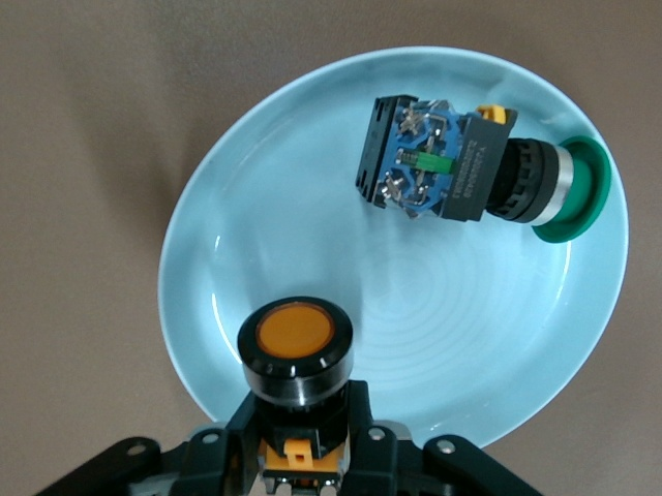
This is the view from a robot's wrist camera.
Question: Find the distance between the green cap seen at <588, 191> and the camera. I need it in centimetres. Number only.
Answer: 13

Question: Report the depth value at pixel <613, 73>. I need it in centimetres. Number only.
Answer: 15

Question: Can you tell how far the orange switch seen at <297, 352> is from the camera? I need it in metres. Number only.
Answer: 0.12

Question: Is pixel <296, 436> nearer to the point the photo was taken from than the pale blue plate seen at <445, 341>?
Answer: Yes

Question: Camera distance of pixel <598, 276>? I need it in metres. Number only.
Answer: 0.17

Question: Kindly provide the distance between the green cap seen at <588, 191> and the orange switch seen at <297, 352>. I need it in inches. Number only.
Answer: 4

